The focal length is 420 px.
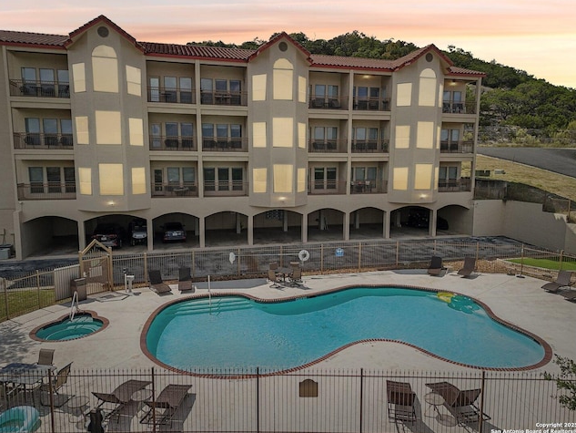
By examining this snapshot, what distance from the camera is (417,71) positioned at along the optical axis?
1236 inches

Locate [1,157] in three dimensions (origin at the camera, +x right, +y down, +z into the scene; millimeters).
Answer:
(-18158, -3747, 26882)

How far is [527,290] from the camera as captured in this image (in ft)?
68.2

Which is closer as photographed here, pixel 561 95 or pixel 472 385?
pixel 472 385

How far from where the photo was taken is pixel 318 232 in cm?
3510

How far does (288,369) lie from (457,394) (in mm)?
4866

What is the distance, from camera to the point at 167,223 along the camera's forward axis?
32.4 metres

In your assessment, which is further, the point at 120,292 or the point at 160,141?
the point at 160,141

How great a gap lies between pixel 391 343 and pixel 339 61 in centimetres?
2509

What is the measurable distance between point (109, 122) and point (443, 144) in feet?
82.4

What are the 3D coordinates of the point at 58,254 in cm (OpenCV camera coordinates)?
(-1480, 247, 2741)

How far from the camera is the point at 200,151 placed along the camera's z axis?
1165 inches

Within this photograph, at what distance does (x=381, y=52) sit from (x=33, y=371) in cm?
6735

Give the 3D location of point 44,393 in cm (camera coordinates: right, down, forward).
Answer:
(-638, 462, 1112)

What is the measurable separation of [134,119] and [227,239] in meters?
10.8

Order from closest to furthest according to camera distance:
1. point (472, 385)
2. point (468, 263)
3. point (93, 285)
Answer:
point (472, 385) → point (93, 285) → point (468, 263)

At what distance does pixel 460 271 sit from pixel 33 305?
69.0ft

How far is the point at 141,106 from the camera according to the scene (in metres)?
27.8

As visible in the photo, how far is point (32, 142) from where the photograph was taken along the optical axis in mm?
27961

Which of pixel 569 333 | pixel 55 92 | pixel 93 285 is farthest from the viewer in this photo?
pixel 55 92

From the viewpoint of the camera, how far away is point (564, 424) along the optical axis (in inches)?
400

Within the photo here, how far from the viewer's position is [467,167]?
46859mm

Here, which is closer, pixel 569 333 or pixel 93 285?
pixel 569 333
